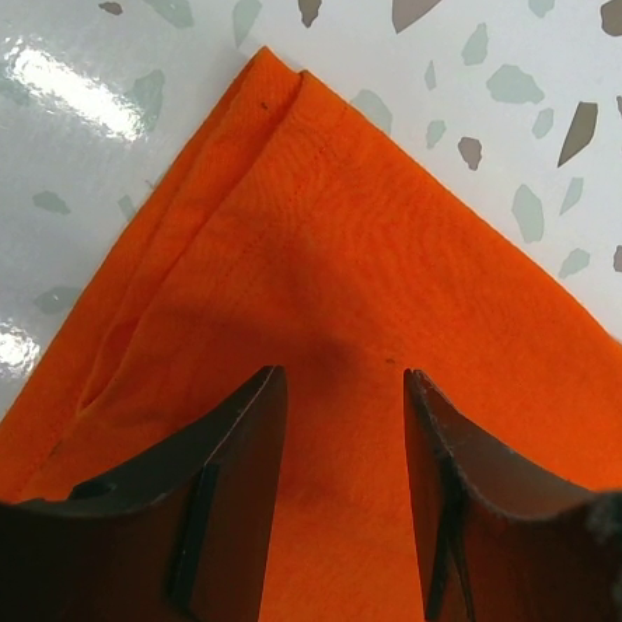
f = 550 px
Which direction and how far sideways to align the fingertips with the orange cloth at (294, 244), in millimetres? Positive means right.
-14
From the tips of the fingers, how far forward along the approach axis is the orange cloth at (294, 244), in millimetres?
34
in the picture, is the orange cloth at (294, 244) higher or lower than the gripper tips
higher
